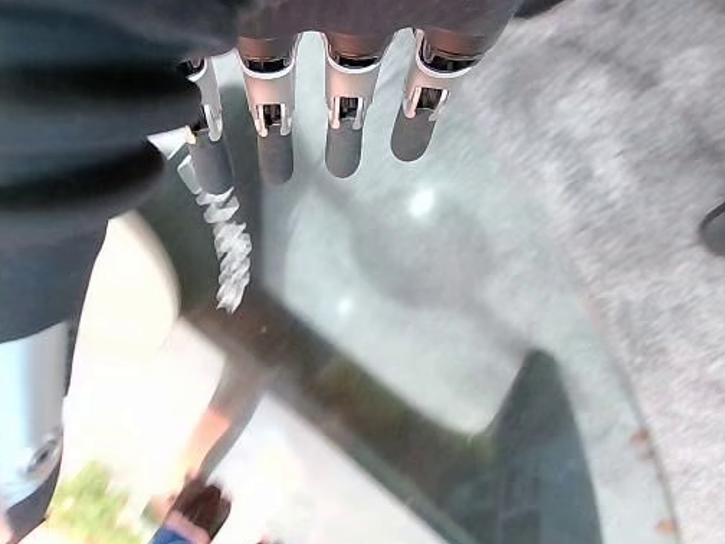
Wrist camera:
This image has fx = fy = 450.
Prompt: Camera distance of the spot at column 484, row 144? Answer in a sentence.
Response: From the viewpoint of this photo, the spot at column 484, row 144 is 63.2 cm away.

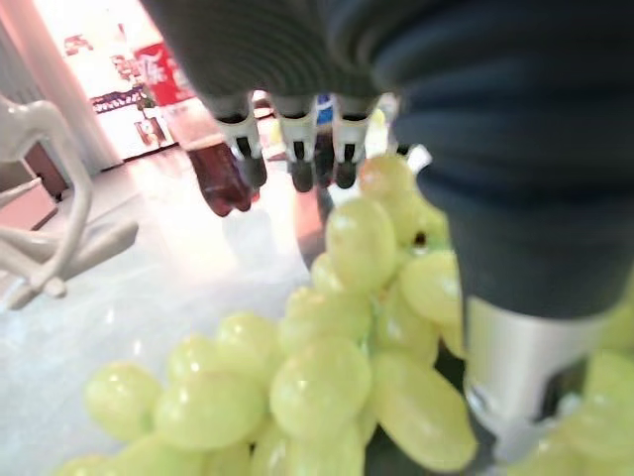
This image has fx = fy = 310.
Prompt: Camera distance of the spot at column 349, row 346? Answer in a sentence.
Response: From the viewpoint of this photo, the spot at column 349, row 346 is 10.7 cm away.

